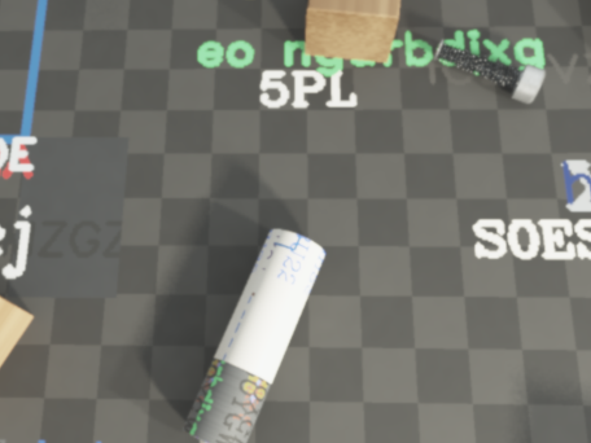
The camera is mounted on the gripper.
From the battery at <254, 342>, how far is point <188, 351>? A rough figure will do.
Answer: Roughly 28 mm.
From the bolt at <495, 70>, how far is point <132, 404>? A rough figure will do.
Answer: Roughly 160 mm.
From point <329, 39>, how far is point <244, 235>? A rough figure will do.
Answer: Roughly 72 mm.
